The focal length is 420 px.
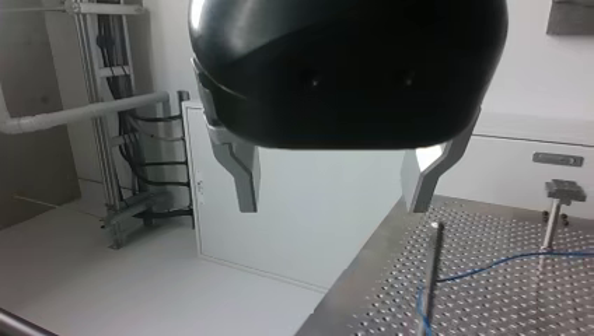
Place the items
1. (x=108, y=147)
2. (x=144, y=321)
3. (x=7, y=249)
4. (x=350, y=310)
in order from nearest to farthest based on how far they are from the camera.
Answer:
(x=350, y=310), (x=144, y=321), (x=108, y=147), (x=7, y=249)

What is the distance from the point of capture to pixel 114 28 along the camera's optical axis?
5.976ft

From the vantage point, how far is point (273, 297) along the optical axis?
5.355 ft

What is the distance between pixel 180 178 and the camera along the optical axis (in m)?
2.108

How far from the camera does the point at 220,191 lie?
1.734 meters

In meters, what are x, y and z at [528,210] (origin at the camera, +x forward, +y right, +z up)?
(0.785, 0.417, -0.054)

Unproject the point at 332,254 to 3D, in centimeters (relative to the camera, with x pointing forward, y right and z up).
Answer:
(158.2, 11.5, -27.1)

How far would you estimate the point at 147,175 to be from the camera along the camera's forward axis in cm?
214.3

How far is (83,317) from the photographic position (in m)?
1.539

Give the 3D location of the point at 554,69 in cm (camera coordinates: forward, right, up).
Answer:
(128.8, 76.1, 33.8)

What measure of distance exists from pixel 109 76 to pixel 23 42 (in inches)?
28.74

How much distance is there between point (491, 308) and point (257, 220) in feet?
4.085

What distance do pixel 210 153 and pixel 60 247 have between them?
3.109ft

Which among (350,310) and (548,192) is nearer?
(350,310)

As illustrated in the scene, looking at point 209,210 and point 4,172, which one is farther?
point 4,172

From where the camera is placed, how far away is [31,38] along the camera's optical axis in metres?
2.206

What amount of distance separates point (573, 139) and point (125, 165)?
181.6cm

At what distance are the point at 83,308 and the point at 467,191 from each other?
1413mm

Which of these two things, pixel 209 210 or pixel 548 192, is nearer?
pixel 548 192

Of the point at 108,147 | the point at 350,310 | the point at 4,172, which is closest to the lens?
the point at 350,310

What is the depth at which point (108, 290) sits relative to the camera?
1.693m

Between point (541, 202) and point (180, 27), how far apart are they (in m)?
1.542

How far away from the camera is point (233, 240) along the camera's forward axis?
178.3 centimetres
